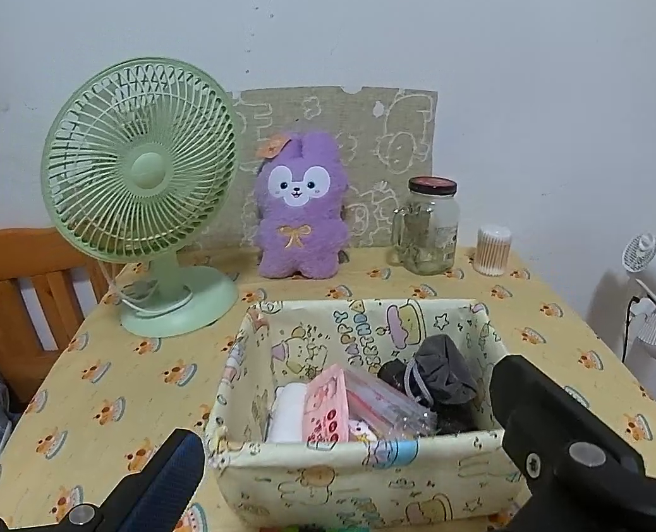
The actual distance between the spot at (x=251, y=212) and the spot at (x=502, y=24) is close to 54.5 centimeters.
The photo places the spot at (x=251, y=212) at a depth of 65.0 centimeters.
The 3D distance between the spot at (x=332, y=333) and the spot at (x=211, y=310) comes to 22.8 centimeters.
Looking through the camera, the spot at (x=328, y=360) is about 33.0 centimeters away.
